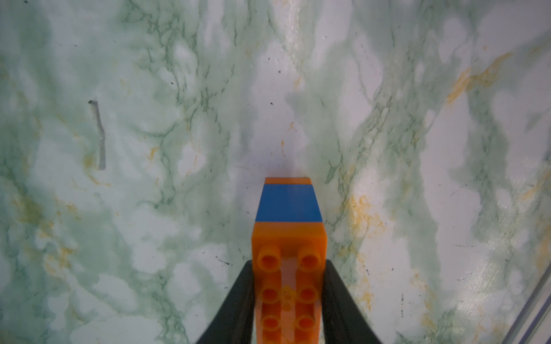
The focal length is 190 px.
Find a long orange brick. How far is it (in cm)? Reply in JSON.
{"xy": [287, 238], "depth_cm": 7.6}
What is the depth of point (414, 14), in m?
0.107
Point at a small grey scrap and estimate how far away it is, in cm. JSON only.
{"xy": [102, 149], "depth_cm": 12.0}
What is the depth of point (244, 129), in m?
0.120
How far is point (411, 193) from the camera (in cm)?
13.9
